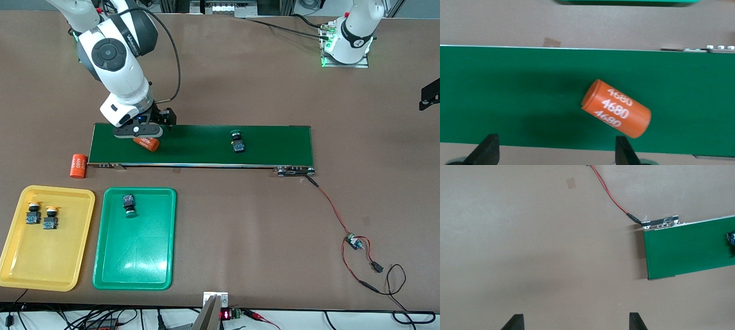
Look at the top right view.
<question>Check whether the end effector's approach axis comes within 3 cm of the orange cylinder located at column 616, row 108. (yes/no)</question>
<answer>no</answer>
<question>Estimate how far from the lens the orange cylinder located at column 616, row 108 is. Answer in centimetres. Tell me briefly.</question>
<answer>It's about 23.1 cm away.</answer>
